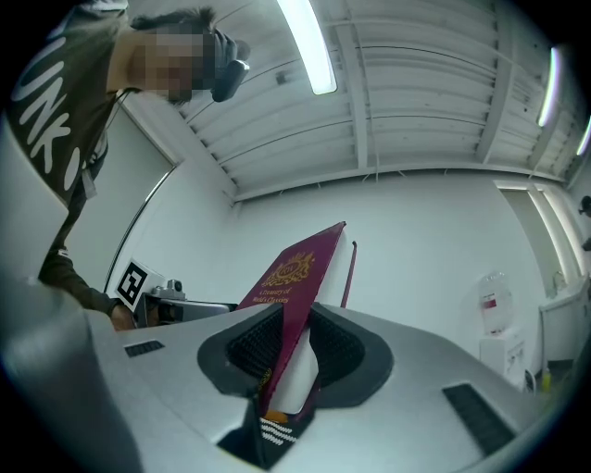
From where this photo was taken, how far away is pixel (373, 143)?
Answer:
1.27 m
Who is nearer to the camera, pixel (237, 190) or pixel (175, 175)?
Answer:
pixel (175, 175)
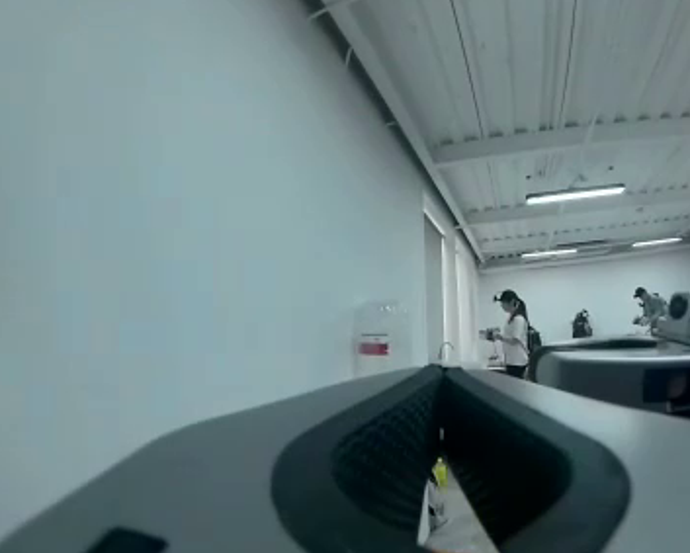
From where this photo was taken, how far away is pixel (640, 204)?
Answer:
2.61 m
Who is nearer to the camera, pixel (679, 235) or pixel (413, 172)?
Answer:
pixel (413, 172)
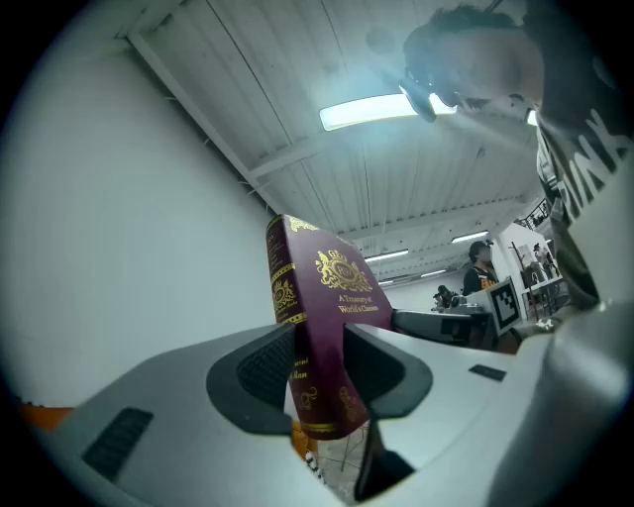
From where this photo was taken, how far away is pixel (388, 161)?
Answer:
1.55 m
Who is nearer to the camera, pixel (248, 288) or pixel (399, 253)?
Answer:
pixel (248, 288)
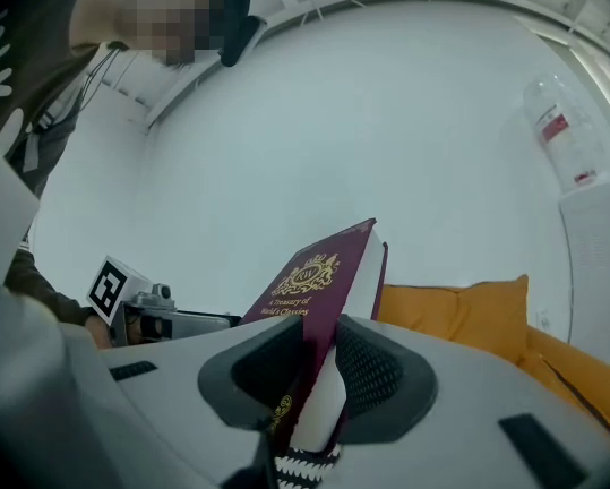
From where this photo was taken, how far away is pixel (438, 324)?
Answer:
0.34 m
Who is nearer to the camera, pixel (196, 203) or pixel (384, 191)?
Answer:
pixel (384, 191)
